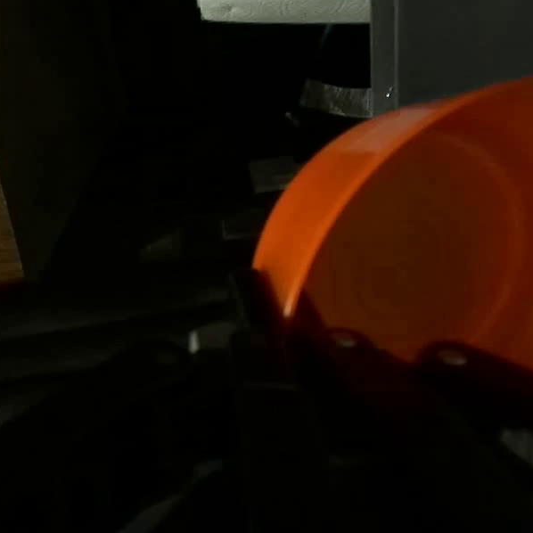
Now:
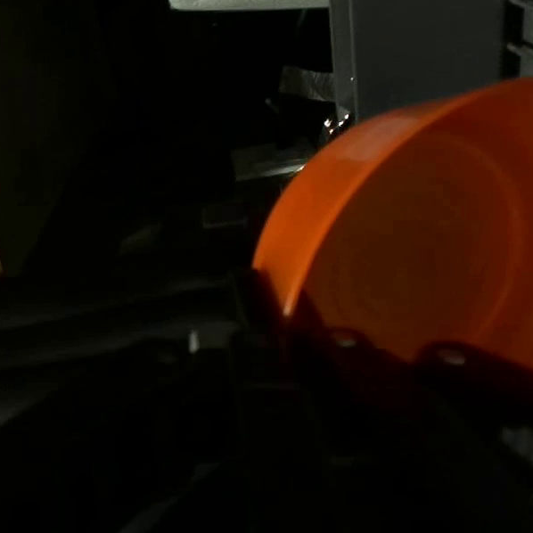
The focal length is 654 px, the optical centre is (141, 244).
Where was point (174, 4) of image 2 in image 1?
[205, 15]
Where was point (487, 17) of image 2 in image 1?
[530, 38]
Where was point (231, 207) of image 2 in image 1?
[251, 218]
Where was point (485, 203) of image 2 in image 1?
moved
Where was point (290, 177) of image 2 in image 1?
hidden
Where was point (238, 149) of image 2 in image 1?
[255, 161]
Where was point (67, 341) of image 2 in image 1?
[98, 348]
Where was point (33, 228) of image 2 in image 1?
[51, 234]
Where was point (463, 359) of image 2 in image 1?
on the gripper
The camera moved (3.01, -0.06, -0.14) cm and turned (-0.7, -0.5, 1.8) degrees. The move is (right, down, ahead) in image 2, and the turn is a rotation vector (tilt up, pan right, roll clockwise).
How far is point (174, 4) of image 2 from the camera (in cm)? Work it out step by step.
In image 1: (205, 15)
Lens distortion: small
Corrected for the turn = (205, 15) rotated by (0.7, 0.5, -1.8) degrees = (204, 4)
Disparity in x = 204 - 174 = 30 px
Pixels from centre = 204 - 141 = 63 px
Depth = (focal length * move right - pixels from centre * move ahead) / disparity = (654 * 3.01 - 63 * (-0.14)) / 30 = (1968.54 - (-8.82)) / 30 = 1977.36 / 30 = 65.9 cm
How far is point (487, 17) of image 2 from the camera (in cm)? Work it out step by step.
In image 1: (530, 38)
Lens distortion: small
Corrected for the turn = (530, 38) rotated by (0.7, 0.5, -1.8) degrees = (533, 16)
Disparity in x = 533 - 487 = 46 px
Pixels from centre = 533 - 141 = 392 px
Depth = (focal length * move right - pixels from centre * move ahead) / disparity = (654 * 3.01 - 392 * (-0.14)) / 46 = (1968.54 - (-54.88)) / 46 = 2023.42 / 46 = 44.0 cm
